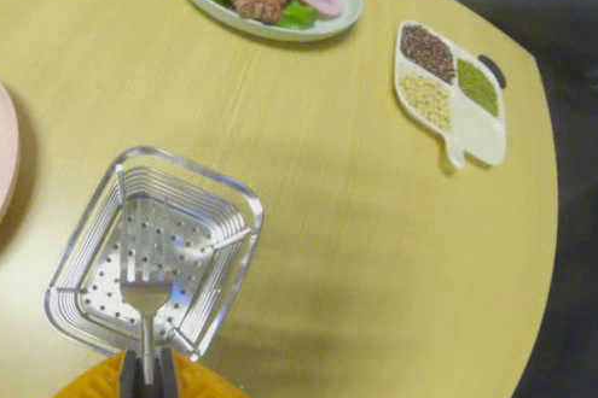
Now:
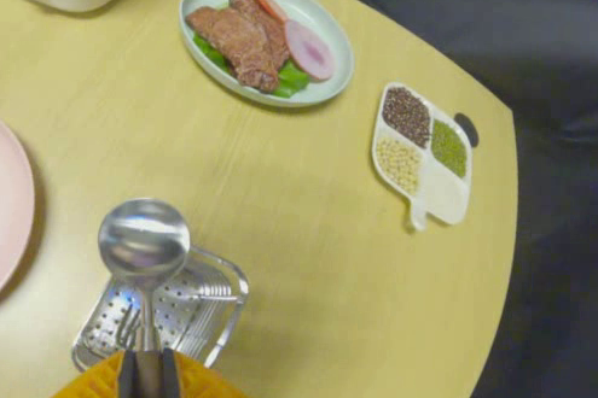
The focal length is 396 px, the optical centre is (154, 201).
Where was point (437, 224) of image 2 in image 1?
[477, 165]
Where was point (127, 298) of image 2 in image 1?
[127, 252]
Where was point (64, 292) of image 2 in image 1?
[57, 248]
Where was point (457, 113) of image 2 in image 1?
[480, 54]
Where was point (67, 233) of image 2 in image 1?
[59, 182]
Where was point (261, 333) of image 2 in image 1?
[289, 291]
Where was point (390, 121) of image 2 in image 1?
[410, 56]
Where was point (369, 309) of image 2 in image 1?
[411, 262]
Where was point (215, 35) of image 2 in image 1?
out of view
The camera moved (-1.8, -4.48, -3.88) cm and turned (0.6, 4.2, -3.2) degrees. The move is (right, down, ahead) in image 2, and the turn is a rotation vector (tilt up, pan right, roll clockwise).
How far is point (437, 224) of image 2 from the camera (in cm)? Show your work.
Same point in image 1: (477, 165)
Lens distortion: too large to triangulate
Estimated depth ≈ 33.7 cm
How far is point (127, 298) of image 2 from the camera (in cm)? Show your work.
Same point in image 1: (127, 252)
Lens distortion: too large to triangulate
Estimated depth ≈ 28.0 cm
